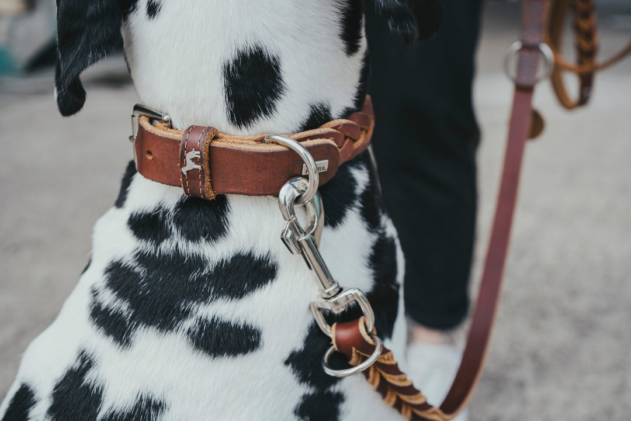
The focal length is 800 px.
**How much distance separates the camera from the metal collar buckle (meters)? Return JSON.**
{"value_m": 0.510}

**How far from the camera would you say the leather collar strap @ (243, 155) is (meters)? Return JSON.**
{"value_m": 0.483}

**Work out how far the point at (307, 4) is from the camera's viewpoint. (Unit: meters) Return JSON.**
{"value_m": 0.494}

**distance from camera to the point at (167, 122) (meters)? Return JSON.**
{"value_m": 0.504}

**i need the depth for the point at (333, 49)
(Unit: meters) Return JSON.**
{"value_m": 0.510}

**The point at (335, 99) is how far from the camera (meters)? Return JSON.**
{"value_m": 0.521}

